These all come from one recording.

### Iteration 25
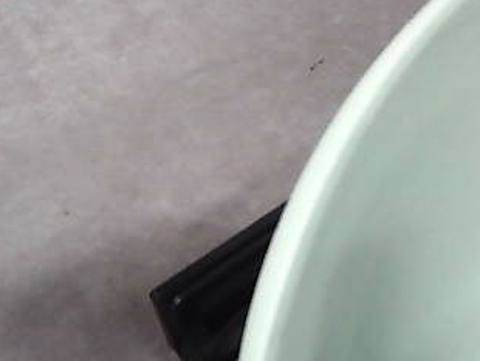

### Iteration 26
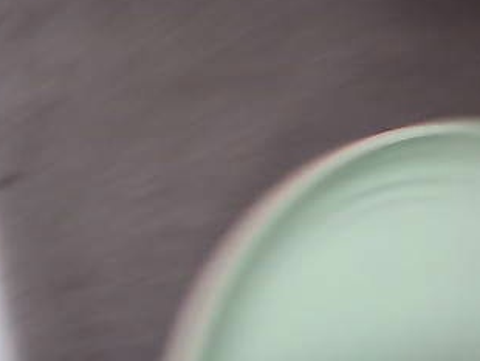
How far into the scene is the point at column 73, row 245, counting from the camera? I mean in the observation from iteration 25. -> about 52.6cm
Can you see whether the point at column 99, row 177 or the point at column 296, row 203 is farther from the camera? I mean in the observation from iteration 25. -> the point at column 99, row 177
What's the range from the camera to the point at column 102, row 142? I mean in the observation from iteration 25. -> about 58.1cm
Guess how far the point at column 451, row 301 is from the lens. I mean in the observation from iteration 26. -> about 24.9cm
